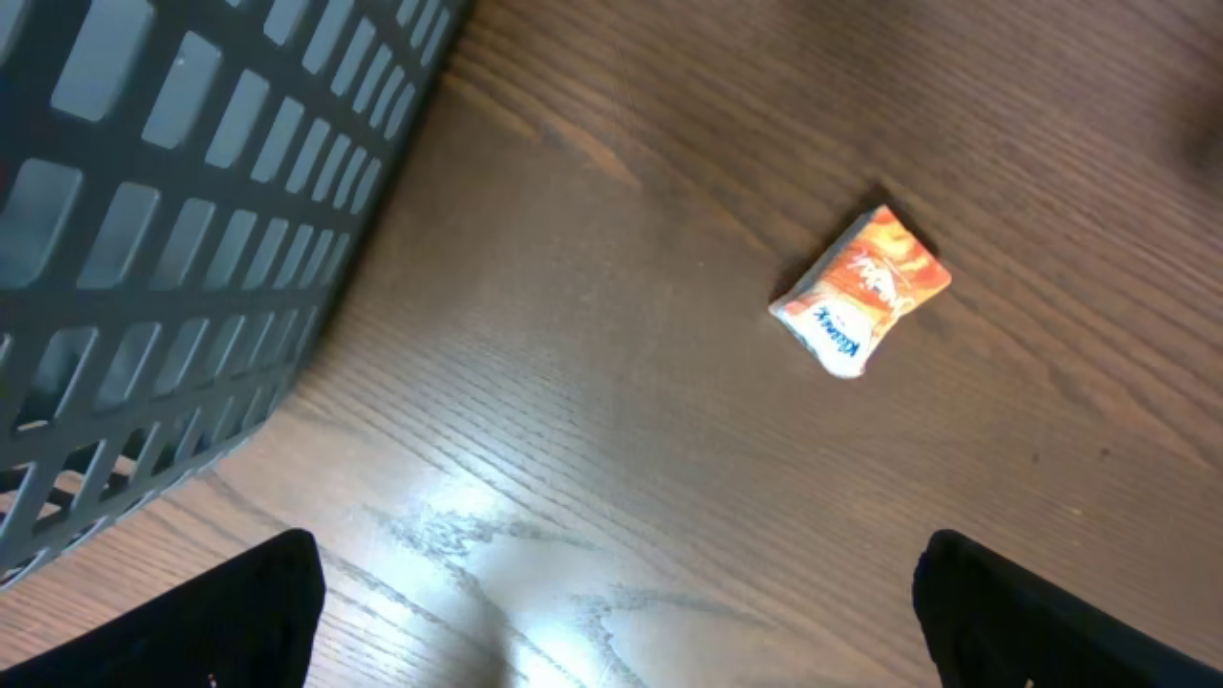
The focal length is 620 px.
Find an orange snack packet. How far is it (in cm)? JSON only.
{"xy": [876, 276], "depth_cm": 29.8}
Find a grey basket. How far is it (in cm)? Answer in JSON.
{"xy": [205, 115], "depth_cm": 14.9}
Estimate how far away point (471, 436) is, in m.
0.338
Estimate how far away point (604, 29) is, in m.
0.326
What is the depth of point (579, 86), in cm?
32.7
